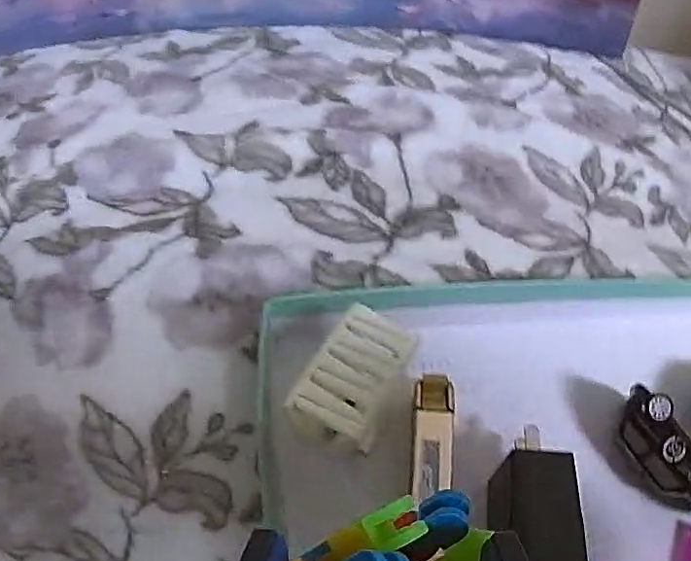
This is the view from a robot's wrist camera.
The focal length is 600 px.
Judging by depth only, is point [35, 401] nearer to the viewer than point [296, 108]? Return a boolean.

true

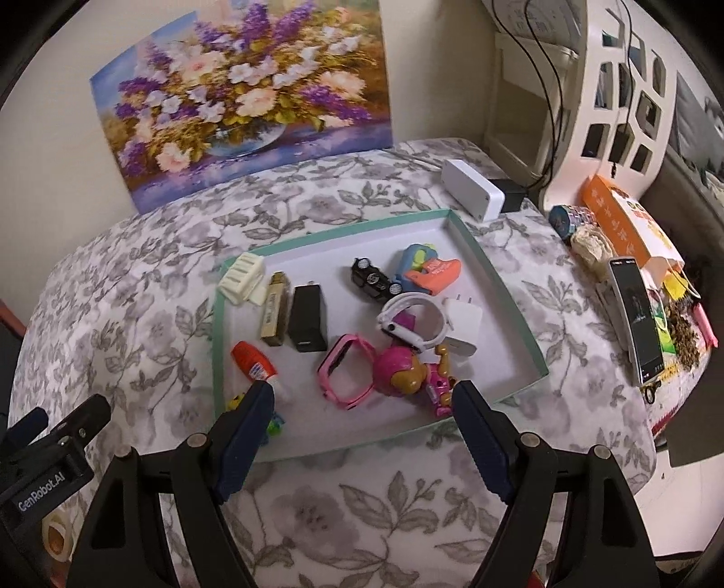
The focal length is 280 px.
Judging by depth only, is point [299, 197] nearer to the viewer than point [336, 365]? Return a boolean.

false

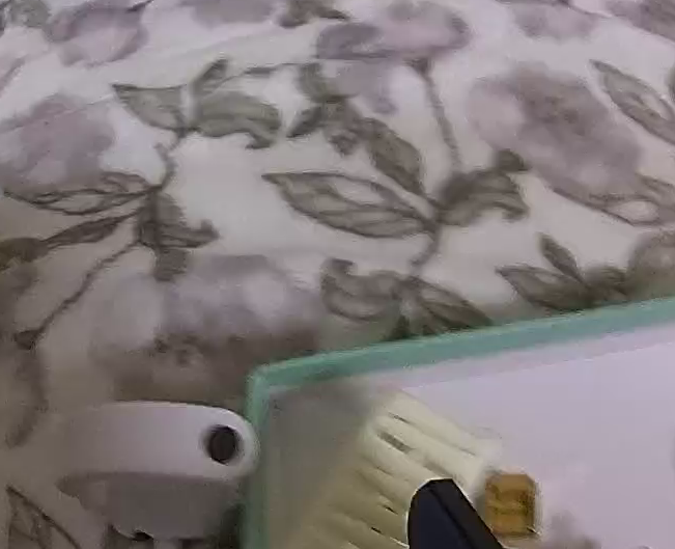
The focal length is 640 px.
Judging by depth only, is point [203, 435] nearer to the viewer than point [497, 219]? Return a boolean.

true

